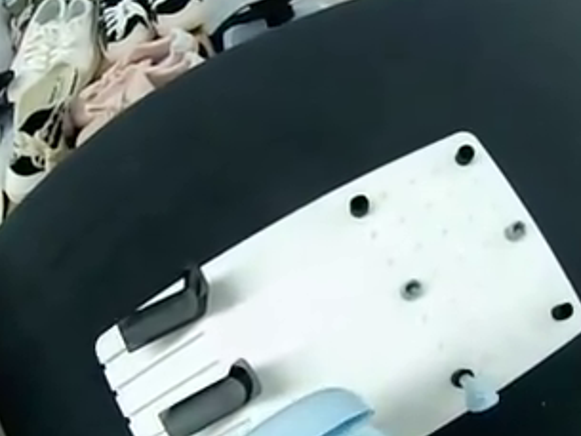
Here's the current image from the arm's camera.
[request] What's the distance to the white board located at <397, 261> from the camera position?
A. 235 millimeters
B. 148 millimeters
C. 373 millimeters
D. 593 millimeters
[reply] A
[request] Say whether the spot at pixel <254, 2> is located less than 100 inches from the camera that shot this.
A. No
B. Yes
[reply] B
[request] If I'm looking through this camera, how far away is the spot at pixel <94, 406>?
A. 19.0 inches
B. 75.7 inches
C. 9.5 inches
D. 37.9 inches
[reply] C
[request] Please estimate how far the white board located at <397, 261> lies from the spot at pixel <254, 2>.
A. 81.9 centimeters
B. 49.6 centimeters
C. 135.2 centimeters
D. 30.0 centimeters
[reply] C
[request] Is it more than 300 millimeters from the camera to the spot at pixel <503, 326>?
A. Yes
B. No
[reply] B
